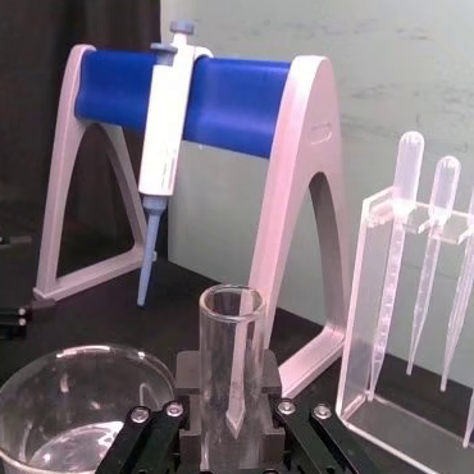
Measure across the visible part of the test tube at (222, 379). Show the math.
Real span ~ 1.6 cm
Endpoints: (201, 379), (261, 379)
Span in the image = 261 - 201 = 60 px
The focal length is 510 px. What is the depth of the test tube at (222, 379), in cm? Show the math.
Depth = focal length * real span / span in the image = 510 * 1.6 / 60 = 13.6 cm
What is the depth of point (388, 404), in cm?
40.3
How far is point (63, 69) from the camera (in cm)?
84.5
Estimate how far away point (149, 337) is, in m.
0.51
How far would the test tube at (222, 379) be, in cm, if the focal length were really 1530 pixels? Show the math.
Depth = focal length * real span / span in the image = 1530 * 1.6 / 60 = 40.8 cm
